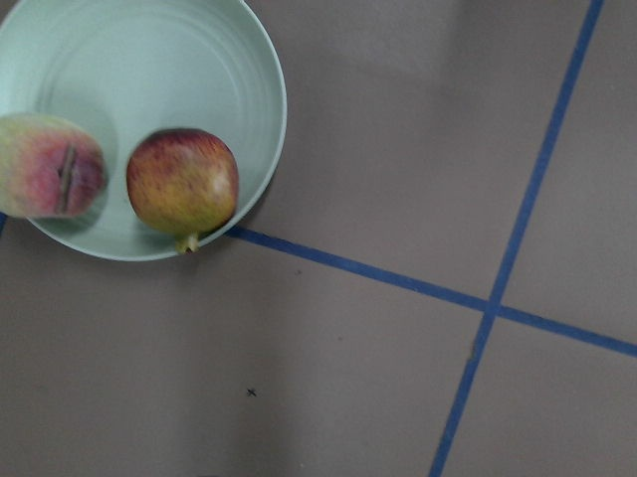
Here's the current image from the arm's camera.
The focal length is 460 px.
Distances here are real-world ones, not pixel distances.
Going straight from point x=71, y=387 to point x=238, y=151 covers 9 inches.
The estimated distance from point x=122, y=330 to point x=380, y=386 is 8 inches.
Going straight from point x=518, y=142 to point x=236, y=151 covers 9 inches.
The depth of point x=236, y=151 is 14 inches.
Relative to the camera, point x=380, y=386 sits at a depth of 15 inches.
